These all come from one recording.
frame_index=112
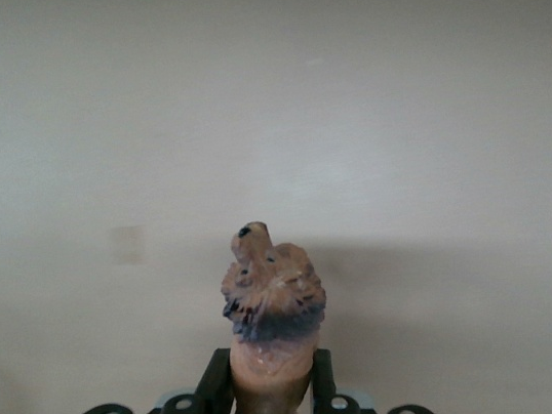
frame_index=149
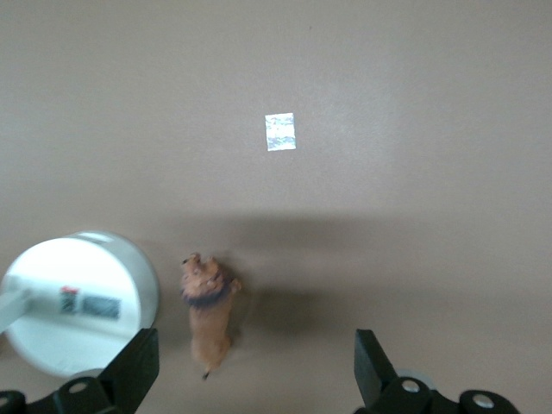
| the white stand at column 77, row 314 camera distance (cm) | 28 |
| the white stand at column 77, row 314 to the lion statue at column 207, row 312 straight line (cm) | 13 |
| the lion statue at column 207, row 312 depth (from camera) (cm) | 24 |
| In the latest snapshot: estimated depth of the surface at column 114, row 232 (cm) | 30 |
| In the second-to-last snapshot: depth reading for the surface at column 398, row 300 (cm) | 28 |
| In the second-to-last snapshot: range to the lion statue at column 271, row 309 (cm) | 11 |
